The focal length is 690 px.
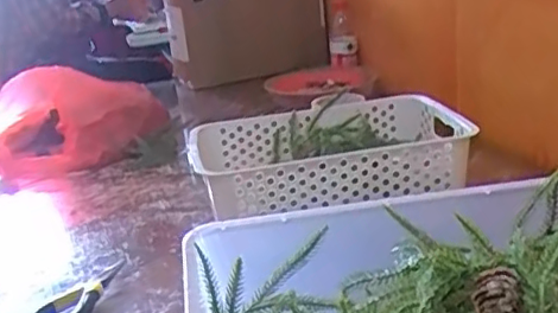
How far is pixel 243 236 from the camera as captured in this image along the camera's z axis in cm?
49.8

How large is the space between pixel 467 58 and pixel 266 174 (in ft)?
1.93

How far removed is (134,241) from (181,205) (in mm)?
110

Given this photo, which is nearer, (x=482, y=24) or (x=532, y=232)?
(x=532, y=232)

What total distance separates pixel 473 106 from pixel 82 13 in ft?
5.34

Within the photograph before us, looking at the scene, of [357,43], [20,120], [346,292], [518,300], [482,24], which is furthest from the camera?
[357,43]

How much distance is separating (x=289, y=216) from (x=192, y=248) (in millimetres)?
78

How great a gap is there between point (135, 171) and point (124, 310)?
19.63 inches

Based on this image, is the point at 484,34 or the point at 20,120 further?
the point at 20,120

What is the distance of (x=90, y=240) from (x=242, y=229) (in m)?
0.46

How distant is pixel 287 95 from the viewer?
1.54 metres

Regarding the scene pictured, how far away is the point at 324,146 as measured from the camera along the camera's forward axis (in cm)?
82.1

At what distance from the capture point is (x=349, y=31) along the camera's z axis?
5.394 feet

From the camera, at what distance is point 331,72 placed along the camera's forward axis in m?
1.68

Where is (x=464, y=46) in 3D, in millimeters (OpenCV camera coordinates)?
(307, -181, 1169)

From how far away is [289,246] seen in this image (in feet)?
1.66

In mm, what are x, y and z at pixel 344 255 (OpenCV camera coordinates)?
(49, 73, 515)

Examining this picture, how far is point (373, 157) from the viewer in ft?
2.45

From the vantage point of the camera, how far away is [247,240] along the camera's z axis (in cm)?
49.9

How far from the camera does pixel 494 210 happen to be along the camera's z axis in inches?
20.65

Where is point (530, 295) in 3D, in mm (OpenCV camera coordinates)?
(119, 66, 332)

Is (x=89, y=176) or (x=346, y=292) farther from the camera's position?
(x=89, y=176)

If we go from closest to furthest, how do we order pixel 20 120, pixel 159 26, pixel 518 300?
pixel 518 300 → pixel 20 120 → pixel 159 26
